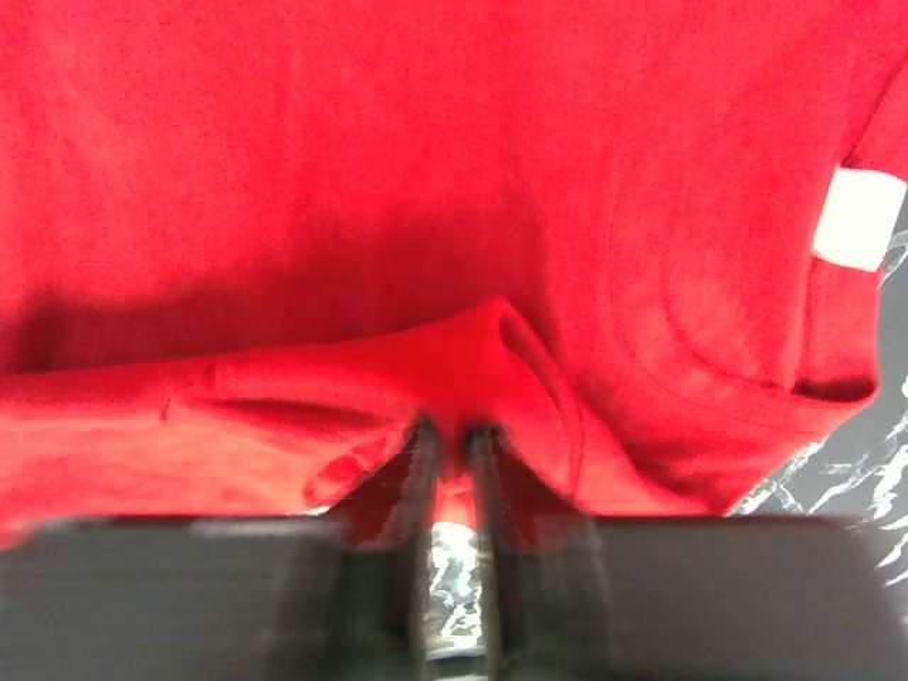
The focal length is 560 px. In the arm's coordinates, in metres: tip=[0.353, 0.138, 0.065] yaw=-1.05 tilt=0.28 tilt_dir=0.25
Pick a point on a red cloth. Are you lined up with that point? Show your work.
Red cloth: at (301, 226)
Spot straight below the gripper: (453, 419)
Gap right in the image ≈ -0.043 m
Gap up in the image ≈ 0.036 m
Image right, in the arm's axes = (cos(yaw), sin(yaw)) = (cos(-1.05), sin(-1.05)) = (0.498, -0.867)
Image up, in the arm's axes = (-sin(yaw), cos(yaw)) = (0.867, 0.498)
Move = gap right × image right + gap up × image up = -0.043 × (0.498, -0.867) + 0.036 × (0.867, 0.498) = (0.010, 0.055) m
Goal = tip + move = (0.353, 0.138) + (0.010, 0.055) = (0.363, 0.193) m
Distance to move = √(0.010² + 0.055²) = 0.056 m
Lined up (within 0.02 m)? 0.056 ≥ 0.02, so no
